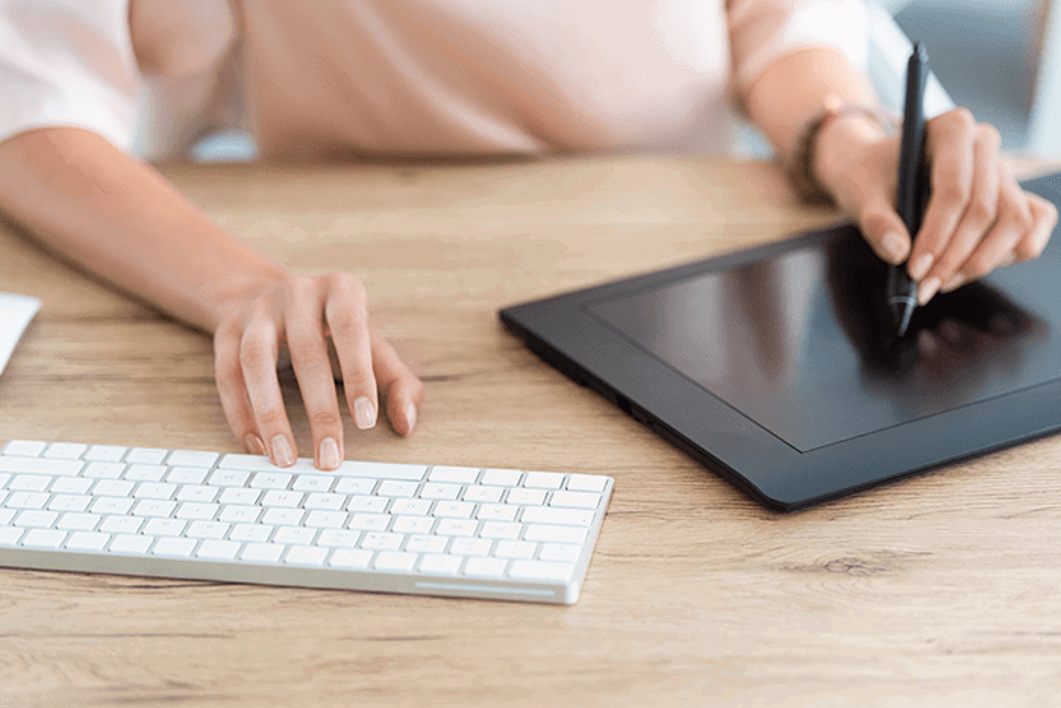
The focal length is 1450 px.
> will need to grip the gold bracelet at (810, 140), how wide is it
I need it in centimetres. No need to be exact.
6 cm
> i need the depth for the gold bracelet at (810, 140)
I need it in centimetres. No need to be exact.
90 cm
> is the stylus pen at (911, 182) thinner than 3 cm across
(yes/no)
yes
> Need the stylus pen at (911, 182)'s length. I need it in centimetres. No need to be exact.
15 cm
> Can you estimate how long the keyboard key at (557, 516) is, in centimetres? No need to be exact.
3 cm
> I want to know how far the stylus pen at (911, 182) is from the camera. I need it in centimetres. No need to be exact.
77 cm
